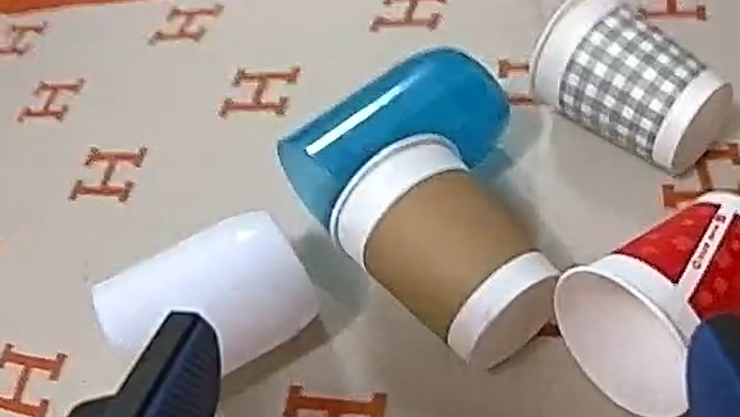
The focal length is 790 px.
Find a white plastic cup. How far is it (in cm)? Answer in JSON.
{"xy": [240, 276], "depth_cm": 32.1}
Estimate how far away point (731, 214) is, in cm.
30.0
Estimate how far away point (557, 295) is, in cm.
30.7
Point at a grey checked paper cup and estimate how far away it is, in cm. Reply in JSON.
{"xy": [631, 85], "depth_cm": 36.8}
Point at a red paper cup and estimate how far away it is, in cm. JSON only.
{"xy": [631, 311], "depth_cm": 28.4}
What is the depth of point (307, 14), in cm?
54.5
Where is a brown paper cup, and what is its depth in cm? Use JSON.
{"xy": [418, 218], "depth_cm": 31.5}
